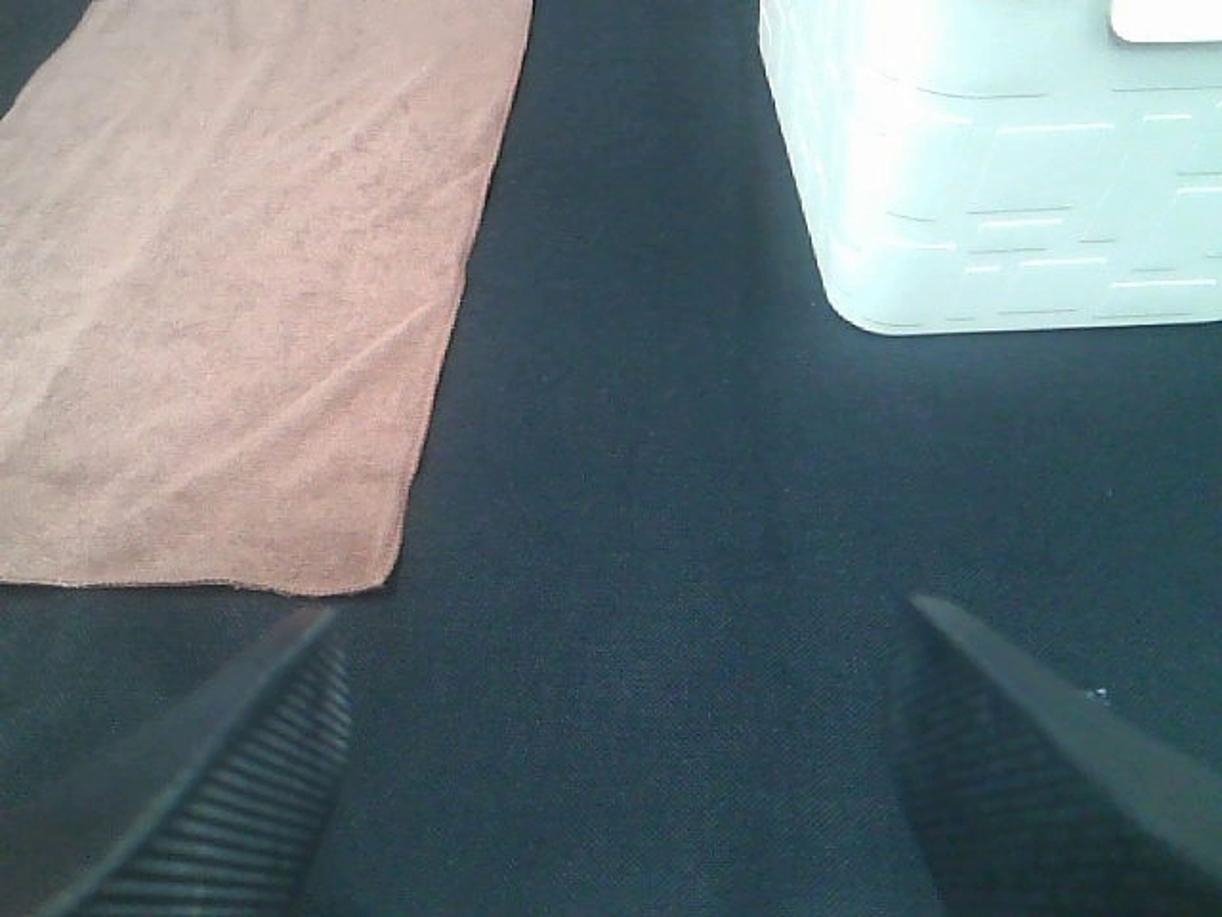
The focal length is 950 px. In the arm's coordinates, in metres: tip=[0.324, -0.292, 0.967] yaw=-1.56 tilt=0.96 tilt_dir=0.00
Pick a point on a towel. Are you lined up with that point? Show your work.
Towel: pixel (231, 287)
Going straight down, the gripper lands: below the image
Offset right in the image ≈ -0.180 m
Offset up in the image ≈ 0.293 m
Image right, in the arm's axes = (cos(yaw), sin(yaw)) = (cos(-1.56), sin(-1.56)) = (0.011, -1.000)
Image up, in the arm's axes = (-sin(yaw), cos(yaw)) = (1.000, 0.011)
Move = offset right · image right + offset up · image up = -0.180 · (0.011, -1.000) + 0.293 · (1.000, 0.011) = (0.291, 0.183) m
Target = tip + move = (0.324, -0.292) + (0.291, 0.183) = (0.615, -0.109) m
Length of the move = √(0.291² + 0.183²) = 0.344 m
Lined up (within 0.02 m)? 0.344 ≥ 0.02, so no
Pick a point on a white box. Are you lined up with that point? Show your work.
White box: pixel (993, 172)
Going straight down, the gripper lands: below the image
Offset right in the image ≈ 0.168 m
Offset up in the image ≈ 0.267 m
Image right, in the arm's axes = (cos(yaw), sin(yaw)) = (cos(-1.56), sin(-1.56)) = (0.011, -1.000)
Image up, in the arm's axes = (-sin(yaw), cos(yaw)) = (1.000, 0.011)
Move = offset right · image right + offset up · image up = 0.168 · (0.011, -1.000) + 0.267 · (1.000, 0.011) = (0.269, -0.165) m
Target = tip + move = (0.324, -0.292) + (0.269, -0.165) = (0.593, -0.457) m
Length of the move = √(0.269² + (-0.165)²) = 0.316 m
Lined up (within 0.02 m)? 0.316 ≥ 0.02, so no
